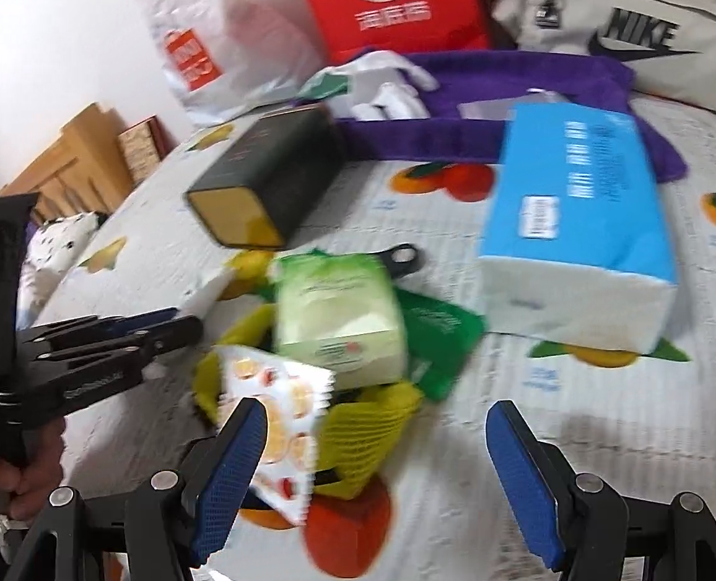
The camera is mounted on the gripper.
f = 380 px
Input: Estimate how far from the lens point (532, 499) is. Tell me briefly.
Output: 0.069 metres or so.
Input: What's the camera depth reading for point (517, 17)? Tell me briefly.
Output: 0.353 metres.
Input: What's farther from the viewpoint: point (579, 34) or point (505, 439)? Answer in a sentence.
Output: Point (579, 34) is deeper.
Input: How far apart, point to point, are point (690, 215) and point (579, 34)? Tell me briefly.
Output: Close to 0.265 metres.
Input: If I'm looking through this camera, how far away is point (179, 263)? Tell me briefly.
Output: Somewhere near 0.316 metres.
